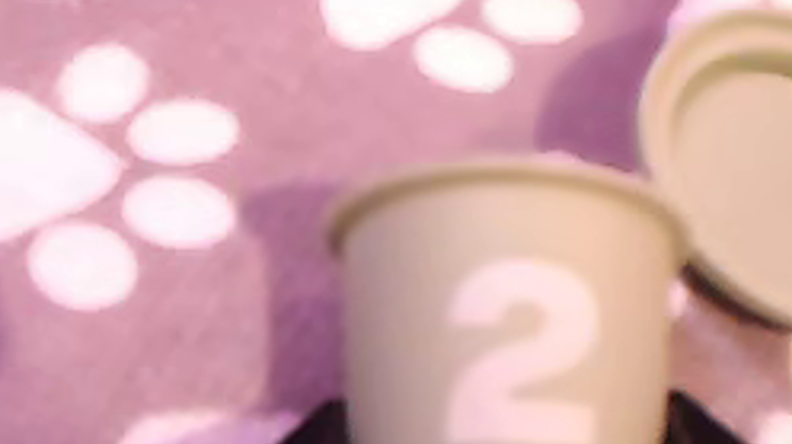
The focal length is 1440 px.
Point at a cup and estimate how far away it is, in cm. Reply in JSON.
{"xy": [506, 279], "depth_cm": 11.2}
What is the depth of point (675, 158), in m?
0.147
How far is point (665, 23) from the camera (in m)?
0.168
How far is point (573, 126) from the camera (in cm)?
16.2
